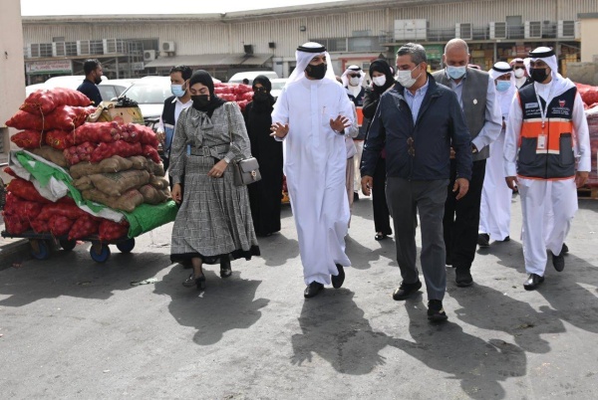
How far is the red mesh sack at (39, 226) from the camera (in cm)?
903.1
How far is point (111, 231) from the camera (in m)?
8.703
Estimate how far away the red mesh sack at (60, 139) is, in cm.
879.7
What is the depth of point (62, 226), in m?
8.883
